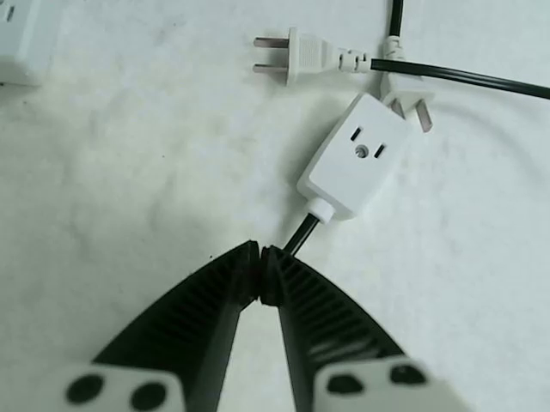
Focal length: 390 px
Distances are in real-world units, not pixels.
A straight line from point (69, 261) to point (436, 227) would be 16cm long.
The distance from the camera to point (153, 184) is 17cm.
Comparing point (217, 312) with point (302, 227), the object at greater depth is point (302, 227).
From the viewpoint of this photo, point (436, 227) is 18cm away.
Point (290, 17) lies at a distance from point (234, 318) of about 15cm.
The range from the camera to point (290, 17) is 19cm.
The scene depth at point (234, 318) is 11cm.
